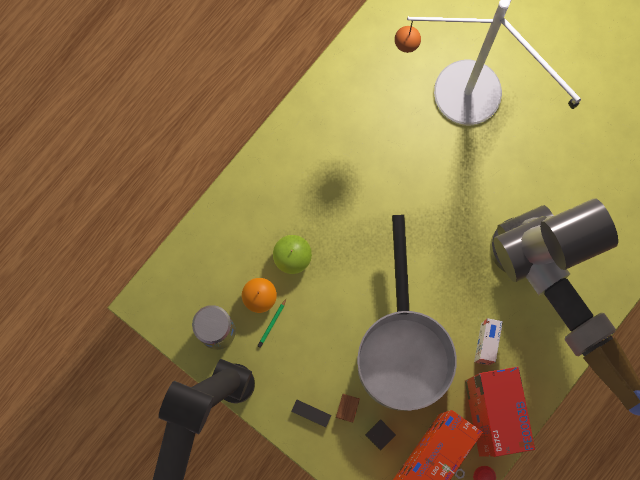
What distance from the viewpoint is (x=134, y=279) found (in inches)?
83.45

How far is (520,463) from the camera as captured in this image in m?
2.821

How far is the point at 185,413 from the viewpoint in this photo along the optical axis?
4.914ft

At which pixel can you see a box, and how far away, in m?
[500, 412], 1.881 m

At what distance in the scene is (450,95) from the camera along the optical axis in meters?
2.168

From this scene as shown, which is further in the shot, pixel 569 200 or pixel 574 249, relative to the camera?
pixel 569 200

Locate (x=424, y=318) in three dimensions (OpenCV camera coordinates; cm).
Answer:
(18.2, 13.7, 203.3)

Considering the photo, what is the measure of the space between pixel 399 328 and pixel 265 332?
0.241 metres

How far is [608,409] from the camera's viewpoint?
2.845 metres

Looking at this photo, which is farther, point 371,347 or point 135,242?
point 135,242

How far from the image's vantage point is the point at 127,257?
2.911 meters

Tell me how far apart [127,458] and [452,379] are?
1.119 meters

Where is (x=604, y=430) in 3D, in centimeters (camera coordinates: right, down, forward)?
(69.1, 46.2, 283.6)

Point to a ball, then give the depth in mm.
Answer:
[407,40], 1854 mm

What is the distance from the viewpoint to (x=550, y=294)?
6.023 ft

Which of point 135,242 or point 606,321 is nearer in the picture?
point 606,321

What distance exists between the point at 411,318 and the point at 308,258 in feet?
0.695

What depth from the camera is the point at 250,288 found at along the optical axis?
6.766ft

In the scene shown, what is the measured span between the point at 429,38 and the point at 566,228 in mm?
643
